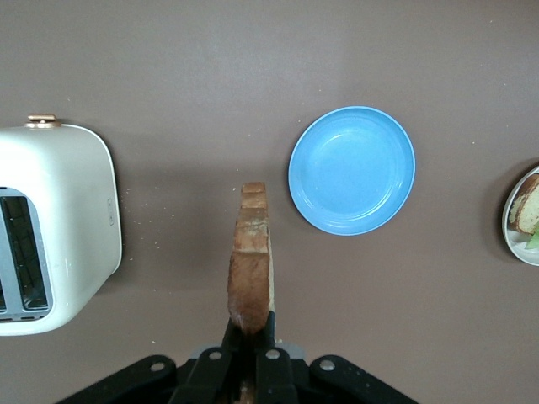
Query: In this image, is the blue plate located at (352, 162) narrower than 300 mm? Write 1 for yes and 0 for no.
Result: 1
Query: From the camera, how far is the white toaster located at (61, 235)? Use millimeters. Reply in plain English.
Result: The depth is 339 mm.
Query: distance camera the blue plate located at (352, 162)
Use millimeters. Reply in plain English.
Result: It's about 507 mm away.
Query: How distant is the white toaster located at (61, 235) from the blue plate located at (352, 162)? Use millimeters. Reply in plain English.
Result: My estimate is 397 mm.
